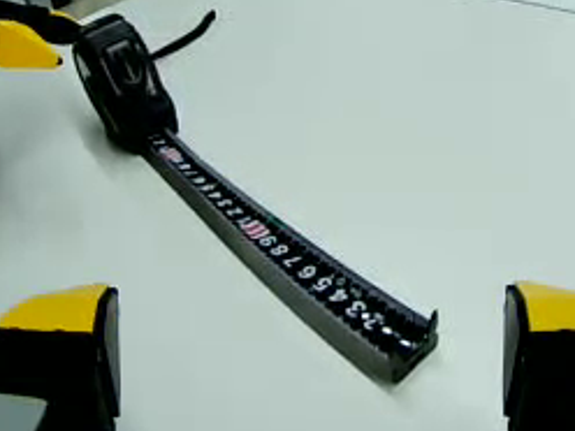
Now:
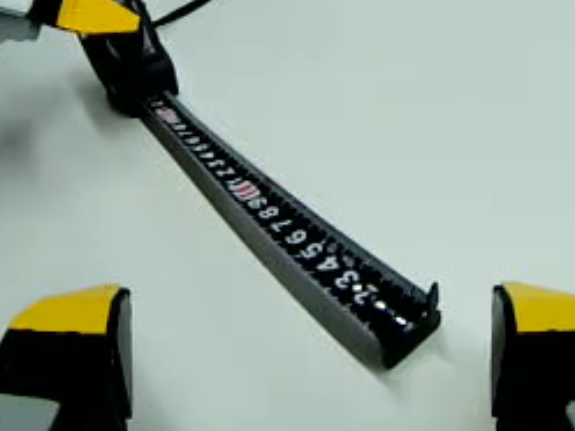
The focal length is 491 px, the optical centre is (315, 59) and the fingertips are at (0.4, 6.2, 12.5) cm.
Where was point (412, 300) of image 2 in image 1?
[414, 325]
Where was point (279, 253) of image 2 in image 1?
[293, 287]
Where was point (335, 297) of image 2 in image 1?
[347, 324]
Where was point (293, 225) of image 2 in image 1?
[303, 262]
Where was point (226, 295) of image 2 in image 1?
[243, 324]
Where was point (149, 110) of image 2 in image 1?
[152, 148]
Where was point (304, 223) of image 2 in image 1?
[313, 260]
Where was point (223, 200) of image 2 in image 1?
[235, 238]
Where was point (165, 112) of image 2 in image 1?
[168, 151]
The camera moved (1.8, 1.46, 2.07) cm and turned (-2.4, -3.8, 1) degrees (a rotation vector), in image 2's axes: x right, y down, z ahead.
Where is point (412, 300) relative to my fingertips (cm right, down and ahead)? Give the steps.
Same point in image 1: (414, 325)
Lens distortion: too large to triangulate
Depth by eye ≈ 13.6 cm
Right of the camera ≈ 3.0 cm
Down from the camera ≈ 7.4 cm
Offset = (right, down, depth) − fingertips = (3.0, 7.4, 13.6) − (0.4, 6.2, 12.5) = (2.6, 1.2, 1.1) cm
Between the fingers? maybe
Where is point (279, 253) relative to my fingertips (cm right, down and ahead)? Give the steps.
Same point in image 1: (293, 287)
Lens distortion: noticeable, but triangulation still works here
Corrected for the turn = (293, 287) rotated by (2.4, 3.8, -1) degrees = (329, 262)
Disparity in x = 329 − 279 = 50 px
Pixels from centre = 329 − 315 = 14 px
Depth = (focal length × move right − pixels from centre × move ahead) / disparity = (491 × 1.8 − 14 × 2.07) / 50 = (883.8 − 28.98) / 50 = 854.82 / 50 = 17.1 cm
Right of the camera ≈ -1.3 cm
Down from the camera ≈ 7.2 cm
Offset = (right, down, depth) − fingertips = (-1.3, 7.2, 17.1) − (0.4, 6.2, 12.5) = (-1.7, 1.0, 4.6) cm
Between the fingers? no
